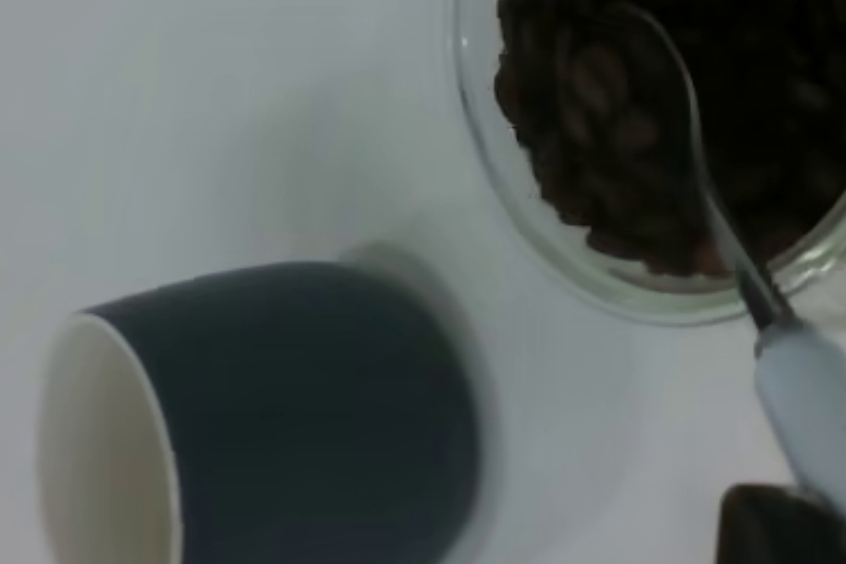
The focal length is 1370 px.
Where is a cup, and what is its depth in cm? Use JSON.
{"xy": [260, 436], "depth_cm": 30.4}
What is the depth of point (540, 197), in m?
0.218
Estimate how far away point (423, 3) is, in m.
0.350
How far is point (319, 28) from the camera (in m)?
0.388
